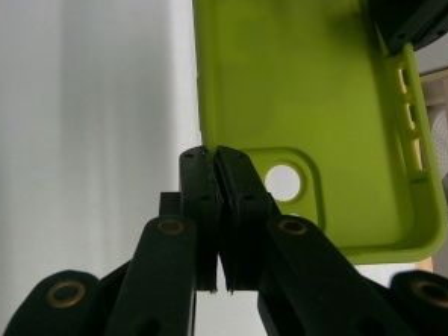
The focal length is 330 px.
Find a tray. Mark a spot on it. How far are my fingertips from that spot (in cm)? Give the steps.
Where the fingertips would meet: pixel (208, 179), depth ≈ 11.2 cm
Tray: pixel (311, 100), depth ≈ 11.3 cm
Forward = object depth - fingertip depth = 11.3 - 11.2 = 0.1 cm
Right of the fingertips ≈ 3.6 cm
Down from the fingertips ≈ -2.7 cm
Distance = √(forward² + right² + down²) = √(0.1² + 3.6² + (-2.7)²) = 4.5 cm
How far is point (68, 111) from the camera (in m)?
0.183
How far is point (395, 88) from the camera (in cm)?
11.1
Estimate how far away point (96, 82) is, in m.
0.193
